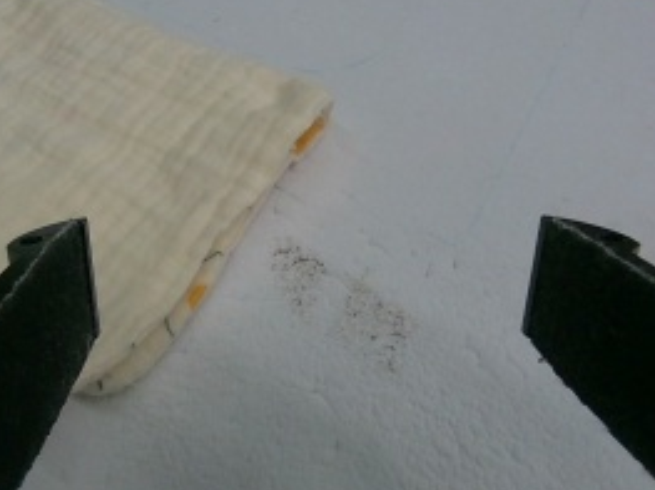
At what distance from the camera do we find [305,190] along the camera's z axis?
0.194 metres

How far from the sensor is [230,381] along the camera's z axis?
0.486 feet

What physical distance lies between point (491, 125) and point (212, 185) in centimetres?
12.0

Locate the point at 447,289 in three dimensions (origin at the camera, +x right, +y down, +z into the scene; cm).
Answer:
(3.7, 1.4, 17.7)

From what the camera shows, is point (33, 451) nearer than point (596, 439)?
Yes

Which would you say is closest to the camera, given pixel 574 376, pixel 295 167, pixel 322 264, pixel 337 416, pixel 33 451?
pixel 33 451

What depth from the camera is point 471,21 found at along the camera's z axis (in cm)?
27.8

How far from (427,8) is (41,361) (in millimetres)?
265

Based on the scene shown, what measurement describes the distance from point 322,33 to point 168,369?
17.9 cm

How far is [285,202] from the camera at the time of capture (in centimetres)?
19.0

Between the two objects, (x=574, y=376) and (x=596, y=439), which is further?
(x=596, y=439)

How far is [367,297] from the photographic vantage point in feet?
0.562

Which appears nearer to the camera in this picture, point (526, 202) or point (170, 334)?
point (170, 334)

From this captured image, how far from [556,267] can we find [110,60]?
19.1 cm

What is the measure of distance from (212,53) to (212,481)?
0.166 m

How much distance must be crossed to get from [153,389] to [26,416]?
7.5 centimetres

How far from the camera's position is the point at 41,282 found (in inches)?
2.97

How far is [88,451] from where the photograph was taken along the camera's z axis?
13.1 centimetres

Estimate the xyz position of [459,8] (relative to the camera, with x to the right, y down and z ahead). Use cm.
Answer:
(6.7, -12.2, 28.5)

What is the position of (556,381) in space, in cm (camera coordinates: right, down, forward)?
(6.4, 3.8, 16.4)

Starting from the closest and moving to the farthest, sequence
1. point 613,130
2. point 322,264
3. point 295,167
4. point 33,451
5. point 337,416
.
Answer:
1. point 33,451
2. point 337,416
3. point 322,264
4. point 295,167
5. point 613,130

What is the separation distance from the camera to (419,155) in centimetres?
21.4

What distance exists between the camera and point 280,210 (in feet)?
0.615
